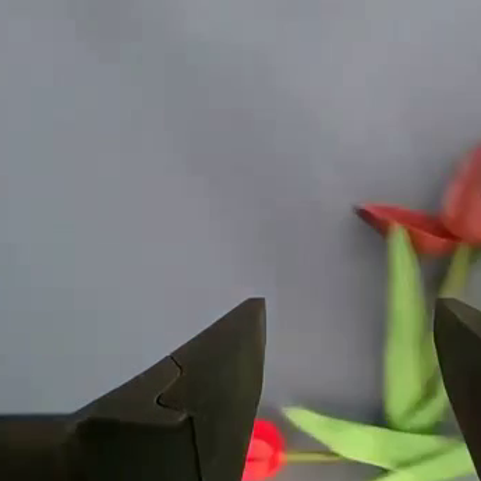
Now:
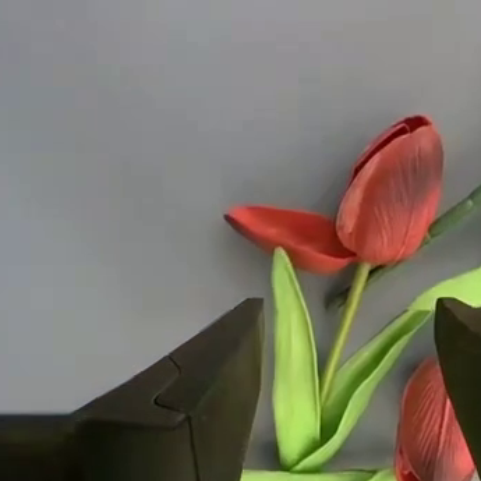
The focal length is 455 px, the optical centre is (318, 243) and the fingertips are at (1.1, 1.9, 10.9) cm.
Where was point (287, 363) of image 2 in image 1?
[404, 328]
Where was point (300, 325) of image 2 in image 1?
[416, 295]
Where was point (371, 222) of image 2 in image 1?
[469, 212]
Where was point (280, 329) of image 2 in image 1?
[394, 297]
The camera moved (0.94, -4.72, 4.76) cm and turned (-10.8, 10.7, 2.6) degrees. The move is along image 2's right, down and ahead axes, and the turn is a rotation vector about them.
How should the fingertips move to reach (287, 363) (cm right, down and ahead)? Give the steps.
Same point in image 1: (404, 328)
Lens distortion: small
Without the rotation = (404, 328) rotated by (10.8, -10.7, -2.6) degrees = (319, 238)
Disparity in y = 238 - 363 = -125 px
Pixels from centre = 238 - 243 = -5 px
Depth = (focal length * move down - pixels from centre * move ahead) / disparity = (455 * (-4.72) - (-5) * 4.76) / (-125) = (-2147.6 - (-23.8)) / (-125) = -2123.8 / (-125) = 17.0 cm
Right of the camera = (x - centre x) * depth / focal length = (287 - 318) * 17.0 / 455 = -1.2 cm
Down from the camera = (y - centre y) * depth / focal length = (363 - 243) * 17.0 / 455 = 4.5 cm
Offset = (right, down, depth) - fingertips = (-1.2, 4.5, 17.0) - (1.1, 1.9, 10.9) = (-2.3, 2.6, 6.1) cm
Between the fingers? no
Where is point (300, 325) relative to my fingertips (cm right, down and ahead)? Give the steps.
Same point in image 1: (416, 295)
Lens distortion: small
Without the rotation = (416, 295) rotated by (10.8, -10.7, -2.6) degrees = (329, 206)
Disparity in y = 206 - 325 = -119 px
Pixels from centre = 206 - 243 = -37 px
Depth = (focal length * move down - pixels from centre * move ahead) / disparity = (455 * (-4.72) - (-37) * 4.76) / (-119) = (-2147.6 - (-176.12)) / (-119) = -1971.48 / (-119) = 16.6 cm
Right of the camera = (x - centre x) * depth / focal length = (300 - 318) * 16.6 / 455 = -0.7 cm
Down from the camera = (y - centre y) * depth / focal length = (325 - 243) * 16.6 / 455 = 3.0 cm
Offset = (right, down, depth) - fingertips = (-0.7, 3.0, 16.6) - (1.1, 1.9, 10.9) = (-1.8, 1.1, 5.7) cm
Between the fingers? no
